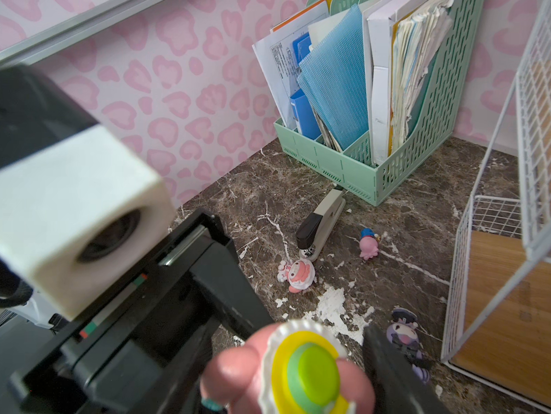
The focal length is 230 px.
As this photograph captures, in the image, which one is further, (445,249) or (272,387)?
(445,249)

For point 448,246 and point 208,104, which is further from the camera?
point 208,104

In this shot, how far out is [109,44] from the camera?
1.601 feet

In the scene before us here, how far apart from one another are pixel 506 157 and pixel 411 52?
0.989 ft

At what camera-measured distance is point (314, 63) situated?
0.386 m

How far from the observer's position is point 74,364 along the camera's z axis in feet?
0.303

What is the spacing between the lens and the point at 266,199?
22.47 inches

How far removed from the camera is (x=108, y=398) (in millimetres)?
87

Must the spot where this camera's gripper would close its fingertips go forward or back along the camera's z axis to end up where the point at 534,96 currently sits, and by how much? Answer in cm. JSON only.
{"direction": "forward", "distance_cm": 7.6}

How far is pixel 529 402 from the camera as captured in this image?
0.233 meters

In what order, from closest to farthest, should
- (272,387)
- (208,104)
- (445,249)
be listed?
1. (272,387)
2. (445,249)
3. (208,104)

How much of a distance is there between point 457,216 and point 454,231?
1.22 inches

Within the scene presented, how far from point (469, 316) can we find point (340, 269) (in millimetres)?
180

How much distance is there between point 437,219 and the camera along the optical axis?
0.393m

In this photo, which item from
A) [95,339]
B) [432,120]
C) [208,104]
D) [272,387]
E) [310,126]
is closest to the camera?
[272,387]

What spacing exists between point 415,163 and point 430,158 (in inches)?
1.83

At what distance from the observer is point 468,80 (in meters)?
0.447

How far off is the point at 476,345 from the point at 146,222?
378 millimetres

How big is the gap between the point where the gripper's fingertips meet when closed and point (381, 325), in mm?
297

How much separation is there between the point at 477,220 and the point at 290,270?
32.3cm

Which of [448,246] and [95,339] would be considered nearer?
[95,339]

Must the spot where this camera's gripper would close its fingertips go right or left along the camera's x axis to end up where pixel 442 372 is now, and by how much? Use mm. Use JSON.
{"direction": "right", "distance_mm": 201}

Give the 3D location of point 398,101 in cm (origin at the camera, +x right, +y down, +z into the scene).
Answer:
(19.7, -15.6, 35.8)

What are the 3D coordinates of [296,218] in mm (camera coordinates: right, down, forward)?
(47, 24, 501)

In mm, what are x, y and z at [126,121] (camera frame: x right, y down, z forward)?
(-350, -189, 566)

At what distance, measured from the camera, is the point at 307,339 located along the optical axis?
7.3cm

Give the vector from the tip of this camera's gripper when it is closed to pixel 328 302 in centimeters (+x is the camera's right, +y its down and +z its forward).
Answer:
(8.1, 9.4, 27.7)
